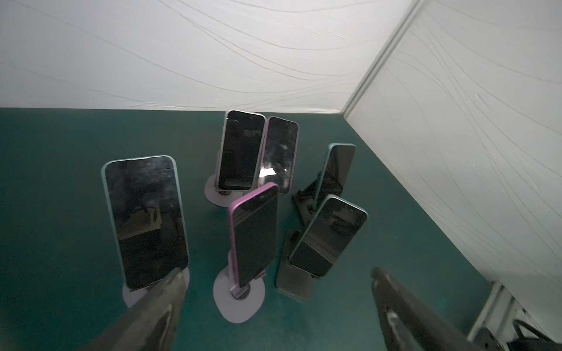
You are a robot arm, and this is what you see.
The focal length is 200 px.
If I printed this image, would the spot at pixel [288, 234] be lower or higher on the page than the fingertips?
In the image, the spot at pixel [288, 234] appears higher than the fingertips.
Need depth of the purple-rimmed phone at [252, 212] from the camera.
Relative to the camera, the purple-rimmed phone at [252, 212] sits at a depth of 22.9 cm.
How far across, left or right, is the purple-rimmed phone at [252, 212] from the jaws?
The left-right offset of the purple-rimmed phone at [252, 212] with respect to the end effector is 2.7 cm to the left.
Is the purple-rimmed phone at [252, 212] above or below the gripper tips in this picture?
The purple-rimmed phone at [252, 212] appears above the gripper tips in the picture.
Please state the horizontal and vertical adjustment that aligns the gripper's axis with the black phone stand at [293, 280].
To line the gripper up with the black phone stand at [293, 280] in its own frame, it should move 3.3 cm to the right and 25.1 cm down.
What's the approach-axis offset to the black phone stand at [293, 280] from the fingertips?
Counting only the direction the gripper points, the black phone stand at [293, 280] is ahead of the jaw tips by 17.7 cm.
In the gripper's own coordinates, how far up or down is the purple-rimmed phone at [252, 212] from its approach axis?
In the gripper's frame, the vertical correction needed to align with the purple-rimmed phone at [252, 212] is 5.8 cm down.
